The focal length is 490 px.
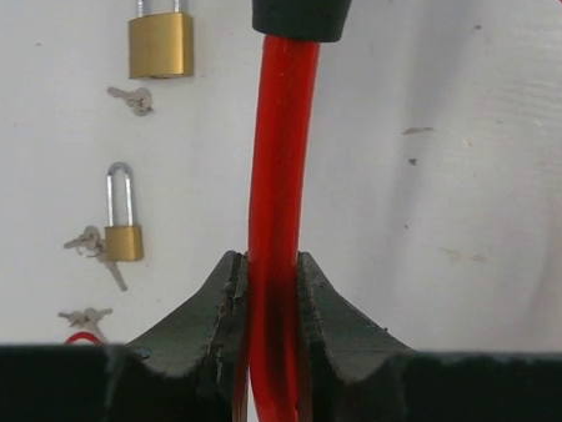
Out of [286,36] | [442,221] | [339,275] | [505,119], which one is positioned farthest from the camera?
[339,275]

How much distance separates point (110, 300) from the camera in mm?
387

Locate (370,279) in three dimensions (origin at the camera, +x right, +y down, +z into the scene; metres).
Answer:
(0.051, 0.039, 0.280)

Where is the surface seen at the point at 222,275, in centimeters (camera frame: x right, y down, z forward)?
(-1.4, 1.5, 11.9)

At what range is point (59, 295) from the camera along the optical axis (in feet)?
1.373

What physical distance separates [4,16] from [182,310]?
427 mm

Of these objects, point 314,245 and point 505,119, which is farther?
point 314,245

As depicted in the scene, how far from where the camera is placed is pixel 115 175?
14.48 inches

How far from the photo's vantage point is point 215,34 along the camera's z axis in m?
0.311

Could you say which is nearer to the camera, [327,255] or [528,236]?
[528,236]

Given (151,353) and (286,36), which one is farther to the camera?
(286,36)

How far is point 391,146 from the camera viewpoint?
26.5cm

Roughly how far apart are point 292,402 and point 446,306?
6.38 inches

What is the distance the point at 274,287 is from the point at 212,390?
2.33 inches

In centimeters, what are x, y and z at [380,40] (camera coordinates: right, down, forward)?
(5.3, -9.1, 26.1)

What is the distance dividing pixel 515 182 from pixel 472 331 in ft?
0.262

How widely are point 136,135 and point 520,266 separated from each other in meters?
0.262

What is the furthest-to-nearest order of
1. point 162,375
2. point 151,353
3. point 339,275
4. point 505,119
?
1. point 339,275
2. point 505,119
3. point 151,353
4. point 162,375

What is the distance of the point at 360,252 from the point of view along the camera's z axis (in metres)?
0.281

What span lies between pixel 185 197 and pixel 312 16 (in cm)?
25.5

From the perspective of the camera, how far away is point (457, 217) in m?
0.253

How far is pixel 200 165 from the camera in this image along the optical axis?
0.329 m

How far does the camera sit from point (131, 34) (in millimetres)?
327
